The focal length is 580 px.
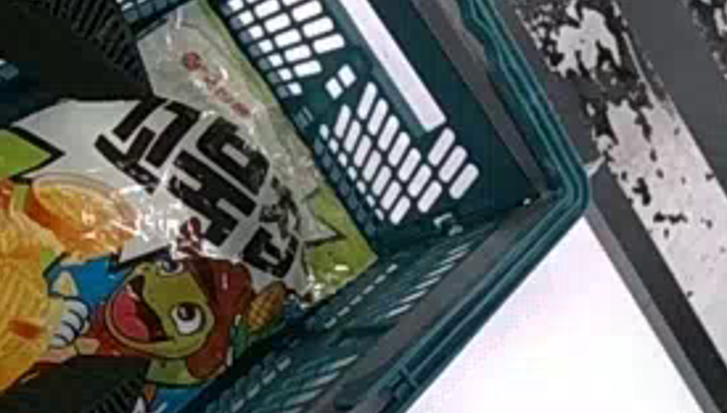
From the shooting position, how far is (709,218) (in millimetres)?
1763

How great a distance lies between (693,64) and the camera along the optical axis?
1.898m

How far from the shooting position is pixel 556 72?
5.215 feet

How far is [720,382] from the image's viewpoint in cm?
163.0

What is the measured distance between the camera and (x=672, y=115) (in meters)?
1.792

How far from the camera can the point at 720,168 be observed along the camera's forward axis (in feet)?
6.059

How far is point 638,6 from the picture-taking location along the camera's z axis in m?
1.830

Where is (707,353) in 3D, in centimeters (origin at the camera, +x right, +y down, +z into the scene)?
(97.3, 41.7, 162.9)

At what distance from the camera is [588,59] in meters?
1.662

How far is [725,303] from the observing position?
1713mm
